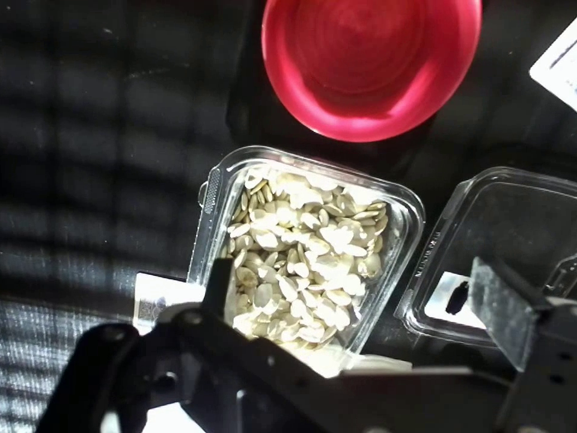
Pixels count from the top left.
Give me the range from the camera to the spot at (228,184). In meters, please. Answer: 0.275 m
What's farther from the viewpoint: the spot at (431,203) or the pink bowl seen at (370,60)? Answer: The spot at (431,203)
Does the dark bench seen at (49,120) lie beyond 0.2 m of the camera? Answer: Yes
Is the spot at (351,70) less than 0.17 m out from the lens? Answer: No
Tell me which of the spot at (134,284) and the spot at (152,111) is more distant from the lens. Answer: The spot at (134,284)
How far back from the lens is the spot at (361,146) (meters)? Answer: 0.324 m
